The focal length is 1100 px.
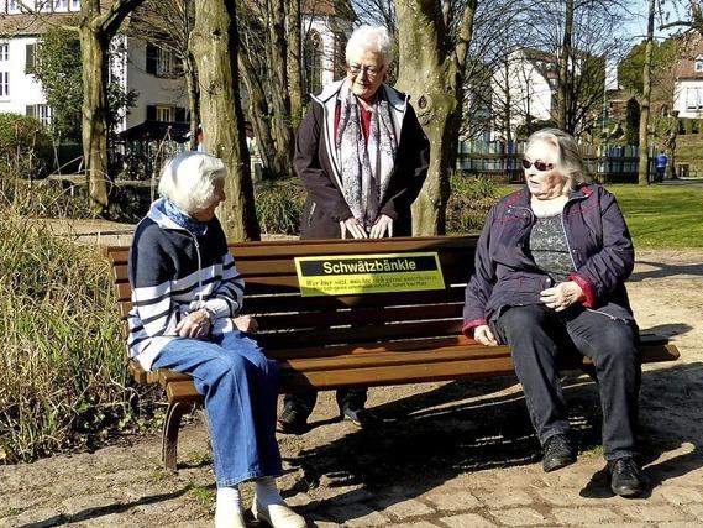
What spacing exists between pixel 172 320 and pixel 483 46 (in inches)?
1290

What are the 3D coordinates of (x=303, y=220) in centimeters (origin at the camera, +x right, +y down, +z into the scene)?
(-25, -23, 576)

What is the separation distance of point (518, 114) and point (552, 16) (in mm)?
17622

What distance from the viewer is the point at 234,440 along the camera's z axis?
4.03m

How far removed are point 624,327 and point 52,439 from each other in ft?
8.53

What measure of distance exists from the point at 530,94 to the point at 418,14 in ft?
165

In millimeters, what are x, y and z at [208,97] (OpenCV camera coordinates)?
(-997, -1160, 7679)

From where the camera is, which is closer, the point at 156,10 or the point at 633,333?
the point at 633,333

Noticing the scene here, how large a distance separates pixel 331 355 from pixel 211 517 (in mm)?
944

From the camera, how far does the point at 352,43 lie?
5.11 m

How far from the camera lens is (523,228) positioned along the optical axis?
16.3 ft

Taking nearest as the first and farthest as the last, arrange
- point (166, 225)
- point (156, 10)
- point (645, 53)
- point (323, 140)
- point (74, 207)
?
point (166, 225), point (323, 140), point (74, 207), point (156, 10), point (645, 53)

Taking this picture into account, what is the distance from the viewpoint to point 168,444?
186 inches

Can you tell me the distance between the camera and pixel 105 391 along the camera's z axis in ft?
18.1

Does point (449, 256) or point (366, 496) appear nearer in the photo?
point (366, 496)

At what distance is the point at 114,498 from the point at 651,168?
4783 cm

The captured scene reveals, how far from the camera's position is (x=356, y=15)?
3397cm

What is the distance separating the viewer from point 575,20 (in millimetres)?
41699

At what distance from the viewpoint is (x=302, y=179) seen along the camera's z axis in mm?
5417

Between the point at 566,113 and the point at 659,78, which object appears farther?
the point at 659,78

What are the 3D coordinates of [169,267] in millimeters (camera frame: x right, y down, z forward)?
(-715, 15, 4348)

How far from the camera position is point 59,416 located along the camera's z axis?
5200mm

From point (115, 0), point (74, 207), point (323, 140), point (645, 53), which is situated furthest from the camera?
point (645, 53)
